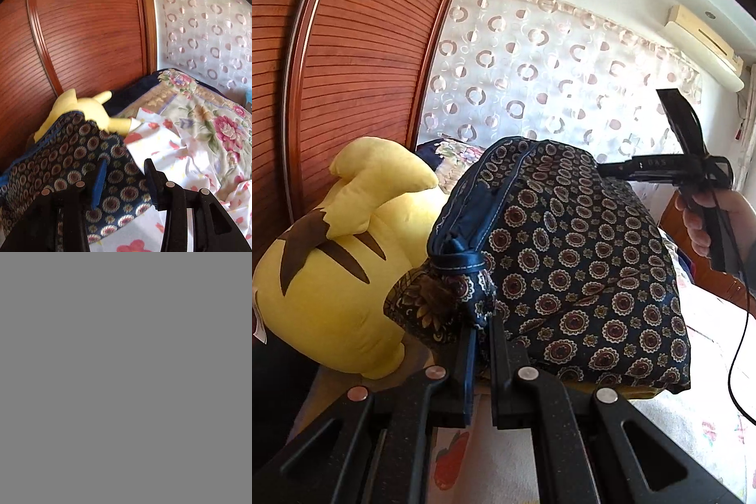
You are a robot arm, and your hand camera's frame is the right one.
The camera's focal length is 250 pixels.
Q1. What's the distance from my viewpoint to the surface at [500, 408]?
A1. Approx. 6.7 cm.

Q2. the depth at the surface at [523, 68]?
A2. Approx. 148.5 cm.

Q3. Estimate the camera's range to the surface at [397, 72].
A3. Approx. 64.4 cm.

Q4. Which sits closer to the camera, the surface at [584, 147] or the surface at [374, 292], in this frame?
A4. The surface at [374, 292].

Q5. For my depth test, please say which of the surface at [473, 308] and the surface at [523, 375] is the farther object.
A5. The surface at [473, 308].

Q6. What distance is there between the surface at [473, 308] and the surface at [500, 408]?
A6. Approx. 5.1 cm.

